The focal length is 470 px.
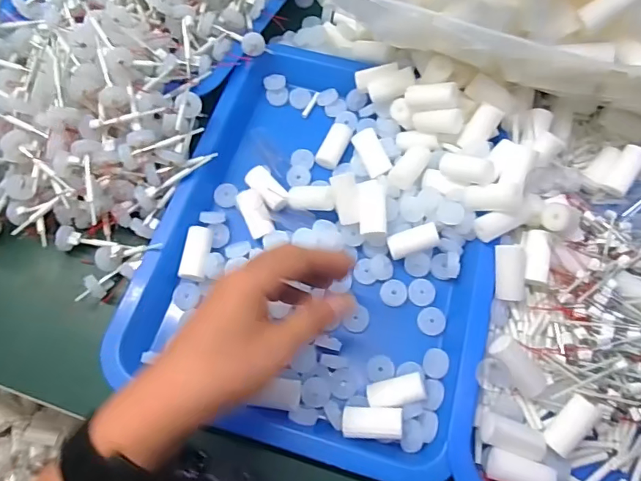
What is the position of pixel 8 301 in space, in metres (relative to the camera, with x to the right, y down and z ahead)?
(-0.254, 0.048, 0.399)

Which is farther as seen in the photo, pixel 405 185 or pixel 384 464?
pixel 405 185

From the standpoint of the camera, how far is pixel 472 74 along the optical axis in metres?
0.38

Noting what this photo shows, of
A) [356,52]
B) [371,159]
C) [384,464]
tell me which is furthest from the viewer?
[356,52]

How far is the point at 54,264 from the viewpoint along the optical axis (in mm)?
410

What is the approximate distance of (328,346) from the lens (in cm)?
36.0

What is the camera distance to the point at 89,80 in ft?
1.22

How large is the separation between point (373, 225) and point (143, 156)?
19.0 cm

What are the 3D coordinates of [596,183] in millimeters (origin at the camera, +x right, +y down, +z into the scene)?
(235, -49, 388)

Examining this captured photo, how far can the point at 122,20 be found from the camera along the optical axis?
39.4 cm

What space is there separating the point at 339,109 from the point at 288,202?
0.11 meters

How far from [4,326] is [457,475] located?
36.1 centimetres

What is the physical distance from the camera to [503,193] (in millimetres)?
347

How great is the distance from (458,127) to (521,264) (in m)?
0.12

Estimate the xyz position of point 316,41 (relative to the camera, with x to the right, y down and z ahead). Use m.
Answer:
(-0.003, -0.198, 0.457)

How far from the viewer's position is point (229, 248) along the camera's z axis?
393 millimetres

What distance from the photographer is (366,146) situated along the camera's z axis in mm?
398

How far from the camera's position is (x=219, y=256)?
1.257ft

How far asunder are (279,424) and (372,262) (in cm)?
13.9

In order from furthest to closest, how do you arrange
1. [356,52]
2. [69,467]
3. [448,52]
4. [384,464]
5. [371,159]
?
[356,52], [371,159], [448,52], [384,464], [69,467]

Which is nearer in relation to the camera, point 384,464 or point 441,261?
point 384,464

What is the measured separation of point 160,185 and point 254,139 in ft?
0.32
